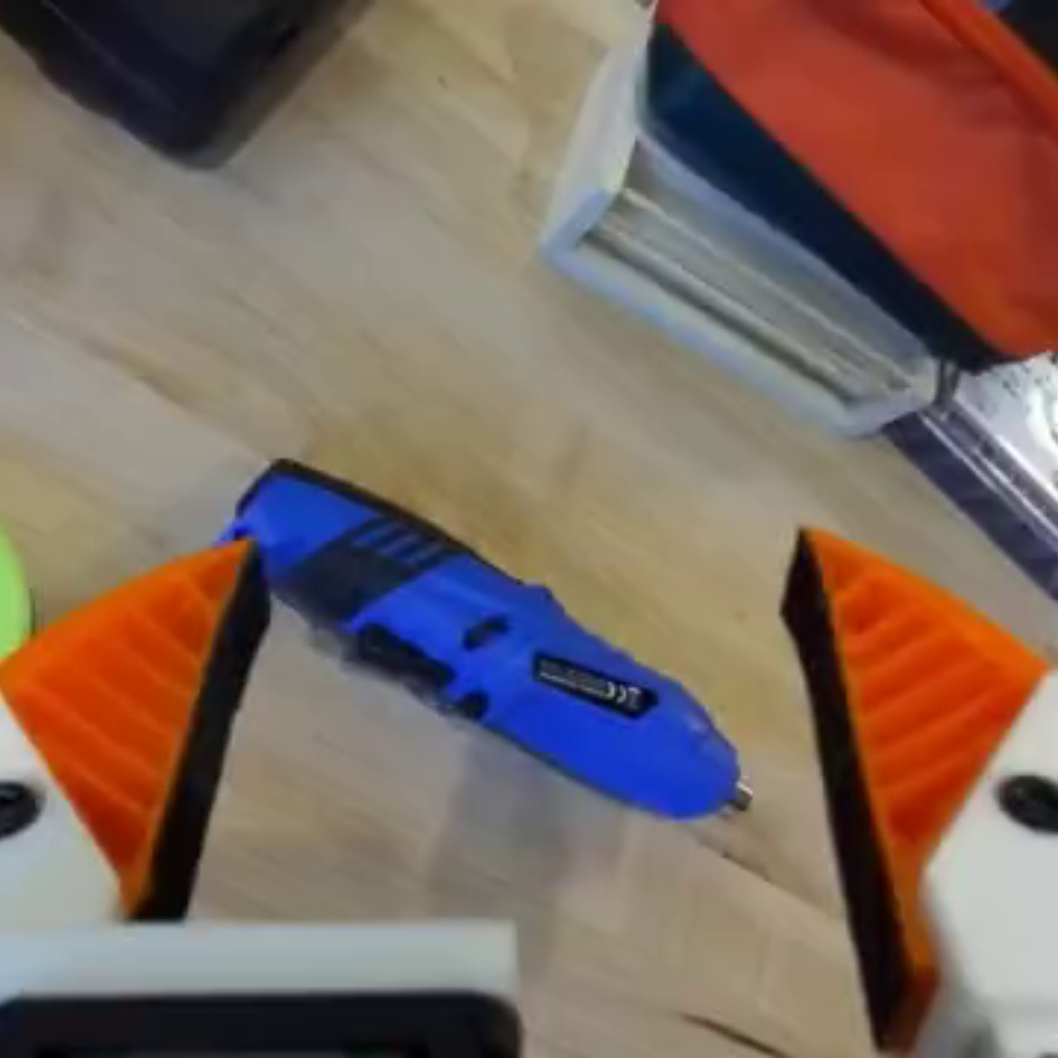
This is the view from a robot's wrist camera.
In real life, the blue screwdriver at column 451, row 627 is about 20 centimetres long.
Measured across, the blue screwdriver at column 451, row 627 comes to 5 centimetres.
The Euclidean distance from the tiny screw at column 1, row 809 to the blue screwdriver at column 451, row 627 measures 23 centimetres.
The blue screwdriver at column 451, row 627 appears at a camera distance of 35 centimetres.
